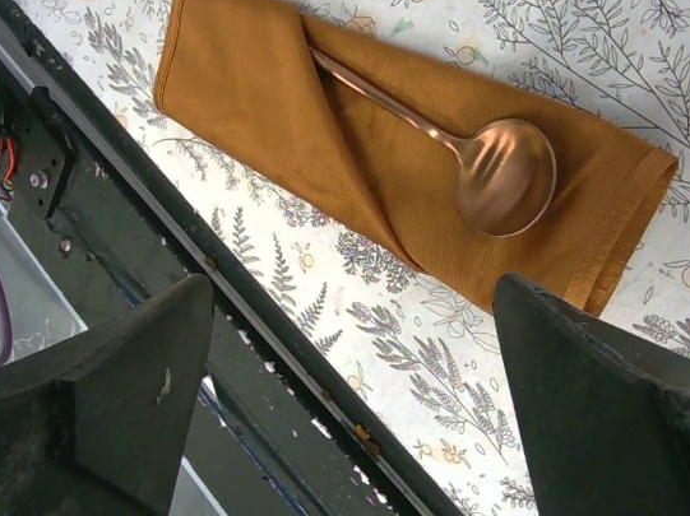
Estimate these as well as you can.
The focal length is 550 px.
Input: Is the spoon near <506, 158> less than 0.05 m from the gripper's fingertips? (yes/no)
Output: No.
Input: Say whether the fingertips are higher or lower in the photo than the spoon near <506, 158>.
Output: The fingertips are lower in the photo.
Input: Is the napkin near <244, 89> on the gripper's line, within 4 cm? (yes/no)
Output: No.
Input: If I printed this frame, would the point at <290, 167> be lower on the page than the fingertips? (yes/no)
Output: No.
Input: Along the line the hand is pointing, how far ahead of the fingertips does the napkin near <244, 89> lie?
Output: Something like 15.7 cm.
